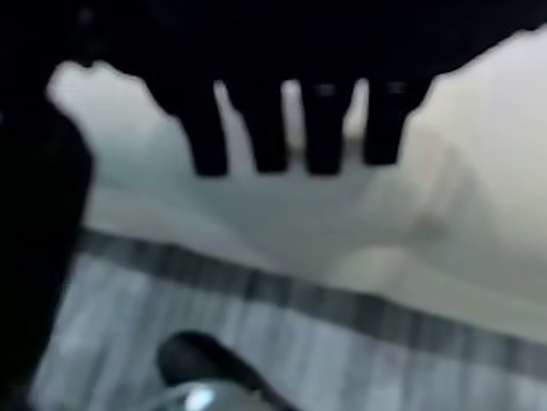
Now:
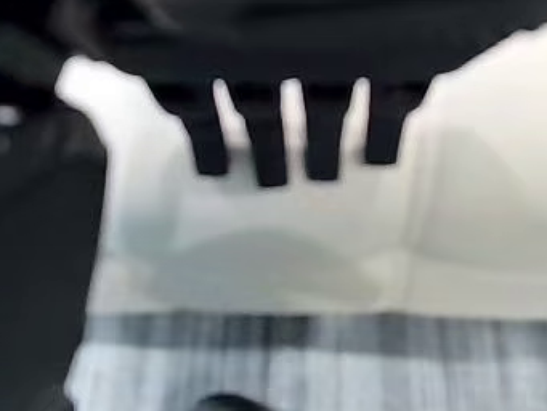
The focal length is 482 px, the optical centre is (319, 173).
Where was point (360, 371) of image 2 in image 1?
[330, 340]
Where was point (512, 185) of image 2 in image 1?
[538, 232]
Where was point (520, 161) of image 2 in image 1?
out of view
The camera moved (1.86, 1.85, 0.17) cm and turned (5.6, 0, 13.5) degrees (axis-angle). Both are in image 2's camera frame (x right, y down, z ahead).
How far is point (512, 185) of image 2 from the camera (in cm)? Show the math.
Match in image 1: (538, 232)
Lens distortion: small
With the camera's turn undone = (538, 232) rotated by (-5.6, 0, -13.5) degrees = (554, 226)
Disparity in x = 554 - 512 = 42 px
Pixels from centre = 554 - 319 = 235 px
Depth = (focal length · move right - pixels from centre · move ahead) / disparity = (482 · 1.86 - 235 · 0.17) / 42 = (896.52 - 39.95) / 42 = 856.57 / 42 = 20.4 cm
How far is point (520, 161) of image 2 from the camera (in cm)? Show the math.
Match in image 1: out of view, so can't triangulate
Estimated depth ≈ 20.0 cm
